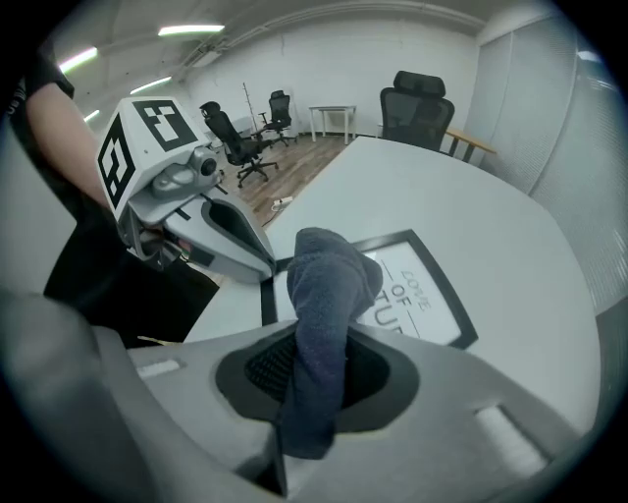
- What's the distance to pixel column 387, row 277 from the camera position? I need it in inches. Tell me briefly.
- About 6.3 in from the camera.
- Less than 200 in from the camera: is that where pixel column 288, row 113 is? Reply YES or NO.
- YES.
- If I'm looking through this camera, how far away is pixel column 377, row 206? I need it in inches. Tell me briefly.
- Roughly 9.5 in from the viewpoint.
